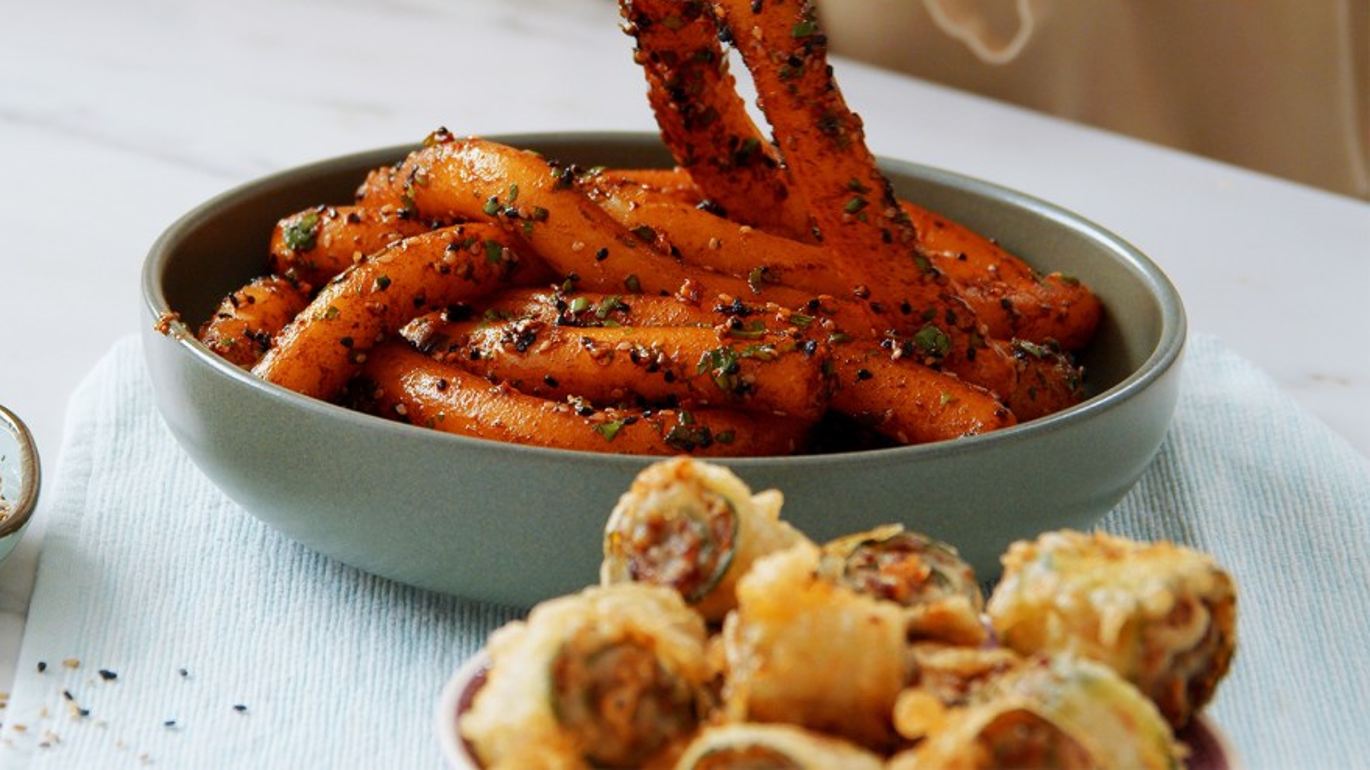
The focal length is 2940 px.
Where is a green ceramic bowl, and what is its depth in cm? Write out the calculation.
Position in the image: (569, 493)
Edges: (165, 418), (1168, 410)
Size in the image = sqrt((1168 - 165)^2 + (418 - 410)^2) = 1003 px
Real size: about 20.1 cm
Distance from the camera = focal length * real size / size in the image = 2940 * 20.1 / 1003 = 58.9 cm
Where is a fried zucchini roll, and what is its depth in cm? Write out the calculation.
Position in the image: (593, 683)
Edges: (462, 724), (705, 647)
Size in the image = sqrt((705 - 462)^2 + (724 - 647)^2) = 255 px
Real size: about 4.1 cm
Distance from the camera = focal length * real size / size in the image = 2940 * 4.1 / 255 = 47.3 cm
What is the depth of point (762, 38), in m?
0.617
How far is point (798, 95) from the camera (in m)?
0.623
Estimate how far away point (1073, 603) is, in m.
0.481
